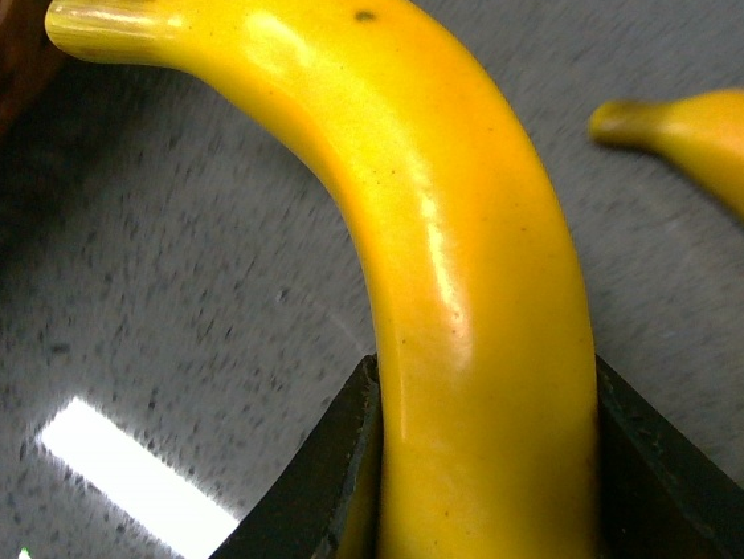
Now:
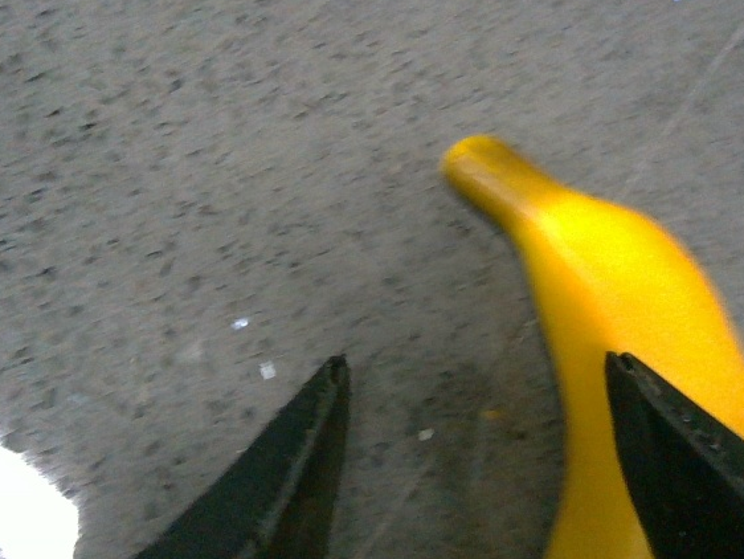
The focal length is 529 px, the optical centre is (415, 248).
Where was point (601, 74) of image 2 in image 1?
[740, 3]
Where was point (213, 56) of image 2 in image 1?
[520, 42]
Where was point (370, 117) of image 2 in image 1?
[609, 55]
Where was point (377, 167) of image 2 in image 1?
[622, 79]
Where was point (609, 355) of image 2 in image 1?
on the gripper
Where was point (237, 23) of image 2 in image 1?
[525, 23]
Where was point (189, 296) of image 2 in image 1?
[549, 154]
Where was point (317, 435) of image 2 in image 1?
on the gripper
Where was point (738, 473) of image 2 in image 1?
on the gripper
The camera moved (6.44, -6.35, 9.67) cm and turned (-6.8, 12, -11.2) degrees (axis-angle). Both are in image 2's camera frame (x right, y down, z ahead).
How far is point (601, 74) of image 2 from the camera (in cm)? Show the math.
In image 1: (740, 3)
Lens distortion: small
Corrected for the turn = (740, 3) rotated by (6.8, -12, 11.2) degrees = (659, 10)
Disparity in y = 10 − 74 = -64 px
Pixels from centre = 10 − 248 = -238 px
Depth = (focal length × move down − pixels from centre × move ahead) ÷ disparity = (529 × (-6.35) − (-238) × 9.67) ÷ (-64) = (-3359.15 − (-2301.46)) ÷ (-64) = -1057.69 ÷ (-64) = 16.5 cm
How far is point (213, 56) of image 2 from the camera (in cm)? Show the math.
In image 1: (520, 42)
Lens distortion: small
Corrected for the turn = (520, 42) rotated by (6.8, -12, 11.2) degrees = (456, -12)
Disparity in x = 456 − 213 = 243 px
Pixels from centre = 456 − 415 = 41 px
Depth = (focal length × move right − pixels from centre × move ahead) ÷ disparity = (529 × 6.44 − 41 × 9.67) ÷ 243 = (3406.76 − 396.47) ÷ 243 = 3010.29 ÷ 243 = 12.4 cm
